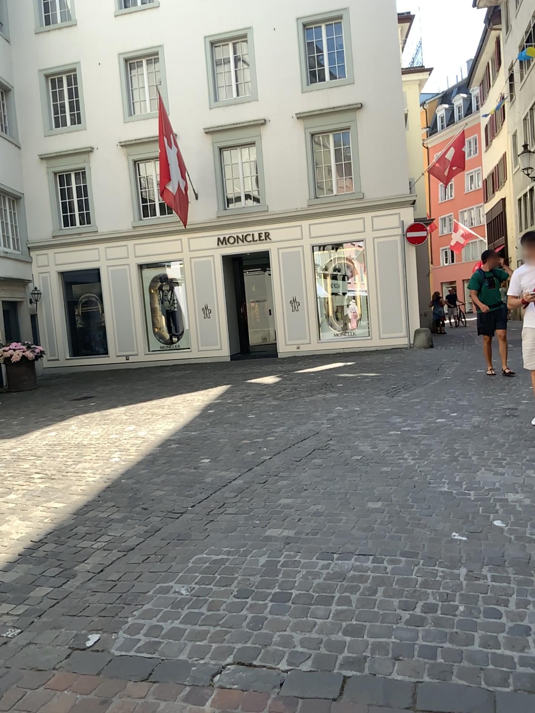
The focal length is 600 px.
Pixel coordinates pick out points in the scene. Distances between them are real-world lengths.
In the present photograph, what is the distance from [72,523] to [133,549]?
0.73 meters

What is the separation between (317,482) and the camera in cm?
443

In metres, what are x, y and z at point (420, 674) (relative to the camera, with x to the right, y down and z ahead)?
(0.53, 1.12, 2.09)

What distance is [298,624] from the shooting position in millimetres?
2475

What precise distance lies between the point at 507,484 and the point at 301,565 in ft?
5.47

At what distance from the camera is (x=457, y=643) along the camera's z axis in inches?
88.5

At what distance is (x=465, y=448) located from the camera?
4801 millimetres

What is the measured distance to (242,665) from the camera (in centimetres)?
224

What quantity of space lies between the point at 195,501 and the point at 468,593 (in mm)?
2165

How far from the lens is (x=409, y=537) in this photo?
10.6ft

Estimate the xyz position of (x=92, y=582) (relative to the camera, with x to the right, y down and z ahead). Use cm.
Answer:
(-91, 118, 308)

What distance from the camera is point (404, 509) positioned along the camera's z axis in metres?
3.66

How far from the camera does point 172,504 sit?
13.9 feet

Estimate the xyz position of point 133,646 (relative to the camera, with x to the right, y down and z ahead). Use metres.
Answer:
(-0.55, 1.20, 2.45)

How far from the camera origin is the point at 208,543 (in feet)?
11.3
